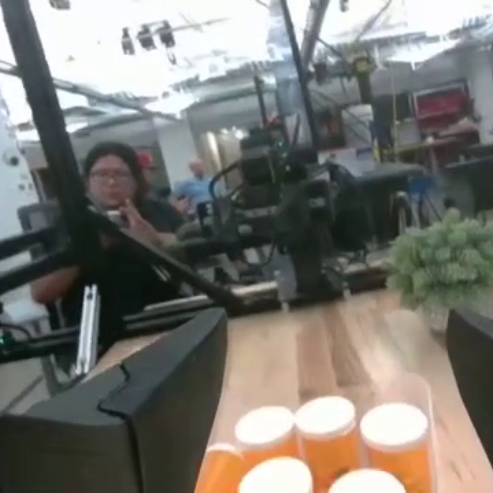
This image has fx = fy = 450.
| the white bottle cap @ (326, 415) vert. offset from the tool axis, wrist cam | 17.4 cm down. |
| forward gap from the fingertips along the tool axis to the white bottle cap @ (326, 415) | 16.7 cm. |
